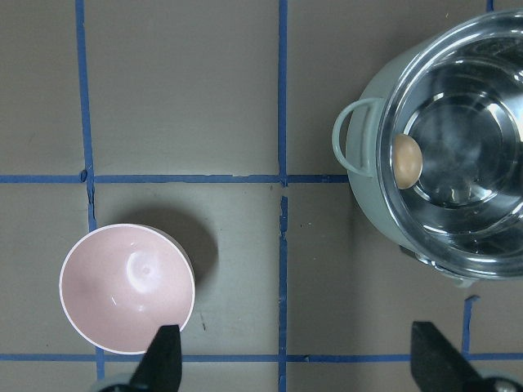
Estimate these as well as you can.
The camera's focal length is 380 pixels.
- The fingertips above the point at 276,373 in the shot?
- yes
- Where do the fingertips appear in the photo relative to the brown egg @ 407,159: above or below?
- below
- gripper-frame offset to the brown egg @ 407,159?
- right 5.2 inches, then up 2.8 inches, then forward 9.3 inches
